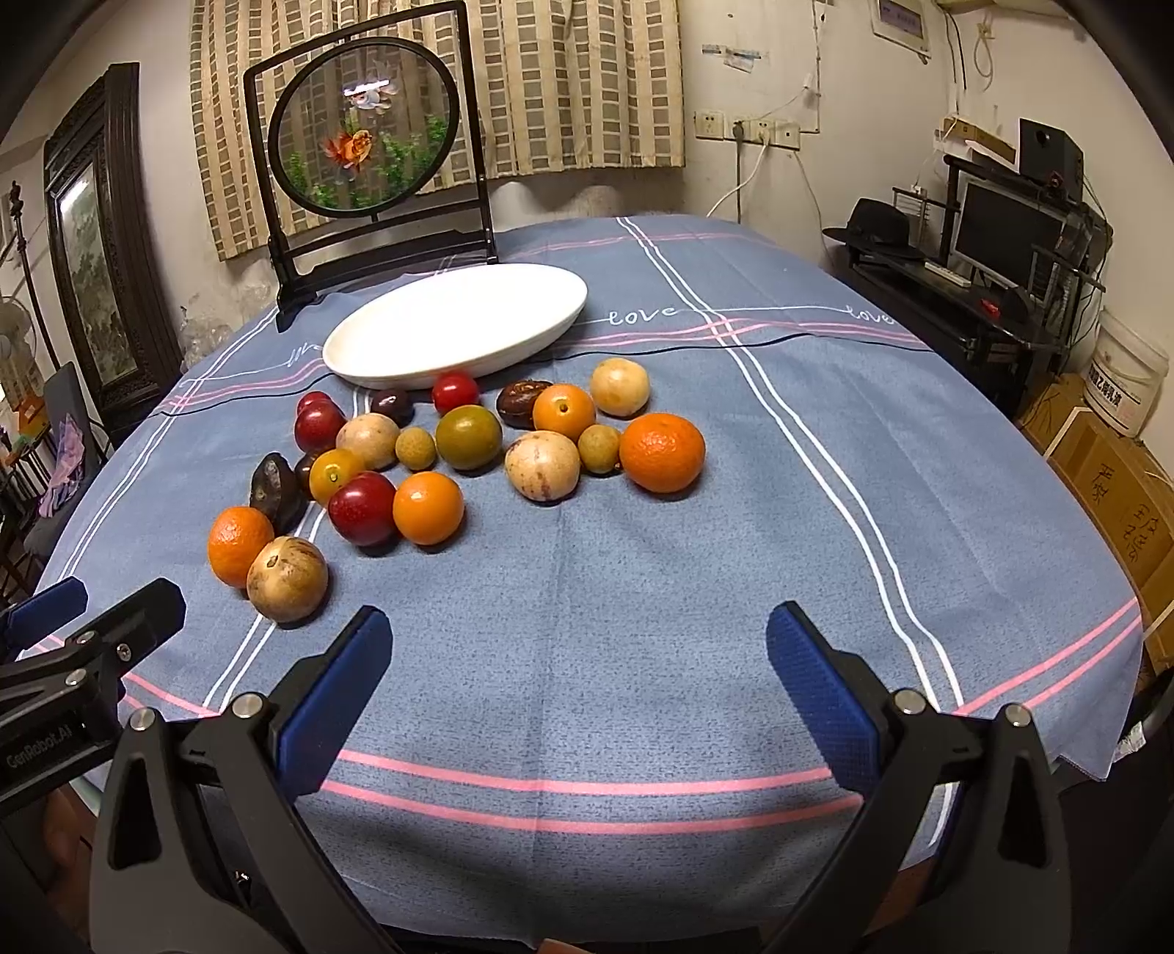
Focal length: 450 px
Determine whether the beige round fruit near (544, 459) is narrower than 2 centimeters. Nope.
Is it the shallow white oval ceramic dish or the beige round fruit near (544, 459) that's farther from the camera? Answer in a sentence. The farther one is the shallow white oval ceramic dish.
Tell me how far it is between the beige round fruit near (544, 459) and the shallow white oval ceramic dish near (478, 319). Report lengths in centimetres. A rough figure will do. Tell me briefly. Approximately 26 centimeters.
